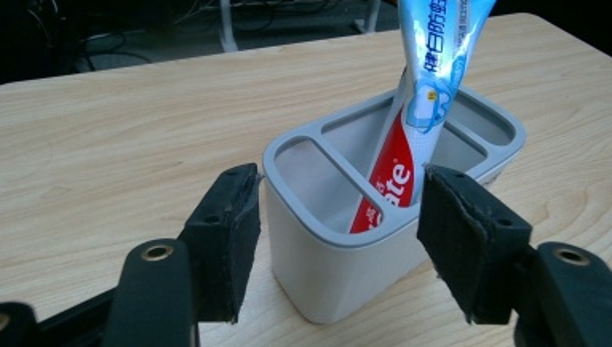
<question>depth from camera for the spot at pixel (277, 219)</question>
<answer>18.4cm</answer>
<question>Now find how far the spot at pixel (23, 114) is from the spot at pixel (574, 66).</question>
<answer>68.4cm</answer>
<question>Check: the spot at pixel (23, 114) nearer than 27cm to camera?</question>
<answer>no</answer>
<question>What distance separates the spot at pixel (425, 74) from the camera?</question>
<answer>17.4cm</answer>
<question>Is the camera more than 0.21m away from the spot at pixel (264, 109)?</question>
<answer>yes</answer>
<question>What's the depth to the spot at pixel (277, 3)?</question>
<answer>197.2cm</answer>
